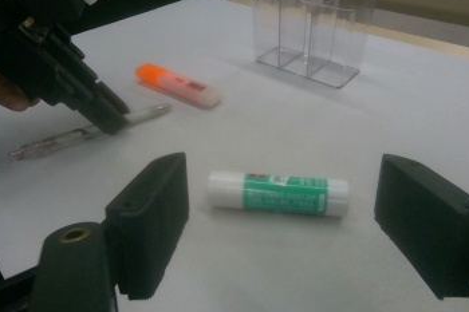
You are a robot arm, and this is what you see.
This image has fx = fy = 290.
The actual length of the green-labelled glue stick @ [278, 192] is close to 94 millimeters.
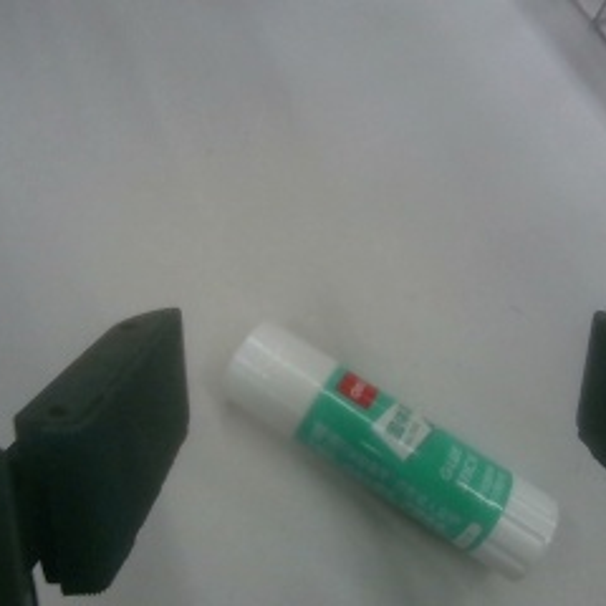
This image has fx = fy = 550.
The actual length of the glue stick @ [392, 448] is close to 95 millimeters.
